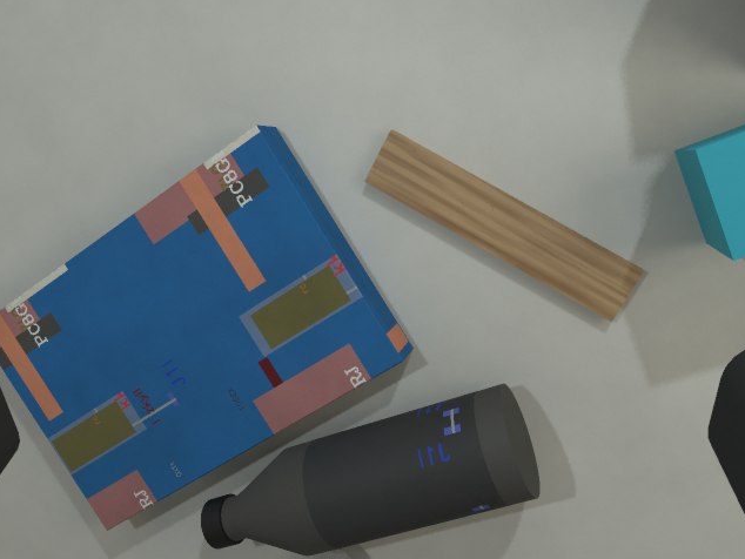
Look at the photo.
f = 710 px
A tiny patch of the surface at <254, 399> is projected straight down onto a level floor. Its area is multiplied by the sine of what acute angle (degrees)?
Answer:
90
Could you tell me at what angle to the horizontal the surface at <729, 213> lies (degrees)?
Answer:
0
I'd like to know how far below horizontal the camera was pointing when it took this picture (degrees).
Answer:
72
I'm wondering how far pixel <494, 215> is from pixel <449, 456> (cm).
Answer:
13.3
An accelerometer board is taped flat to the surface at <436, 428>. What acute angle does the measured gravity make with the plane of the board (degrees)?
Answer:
37
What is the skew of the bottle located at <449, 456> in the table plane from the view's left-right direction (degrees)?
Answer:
21
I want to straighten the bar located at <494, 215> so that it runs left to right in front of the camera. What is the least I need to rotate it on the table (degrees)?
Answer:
28
